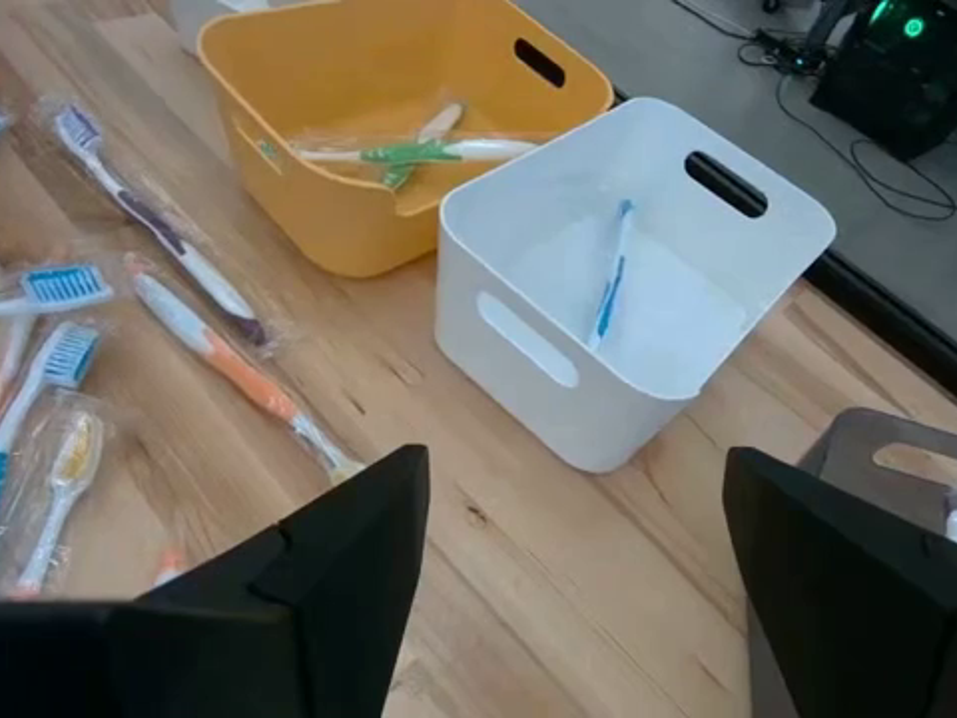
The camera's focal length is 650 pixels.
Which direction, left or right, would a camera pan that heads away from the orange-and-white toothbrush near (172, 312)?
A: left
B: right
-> B
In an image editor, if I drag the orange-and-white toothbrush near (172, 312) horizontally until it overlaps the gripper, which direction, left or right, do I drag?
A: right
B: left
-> A
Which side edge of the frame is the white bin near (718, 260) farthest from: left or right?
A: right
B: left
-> B
